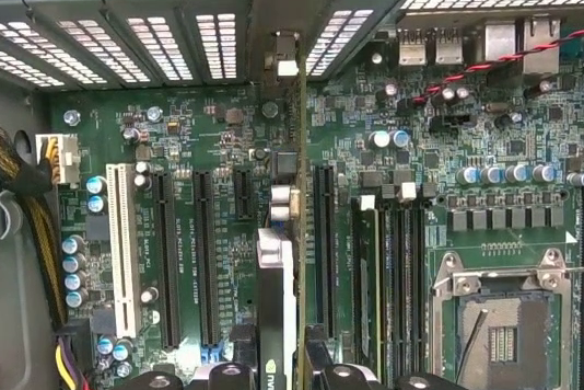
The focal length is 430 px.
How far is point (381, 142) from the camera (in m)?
0.217
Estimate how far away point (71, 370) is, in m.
0.189
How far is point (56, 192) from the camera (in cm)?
22.0
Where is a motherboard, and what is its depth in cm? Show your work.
Pixel: (444, 203)
Opposite edges: (62, 226), (582, 237)
Span in pixels = √((582 − 62)² + (237 − 226)²) = 520 px
Real span ≈ 27.7 cm
Depth = focal length × real span ÷ span in pixels = 430 × 27.7 ÷ 520 = 22.9 cm
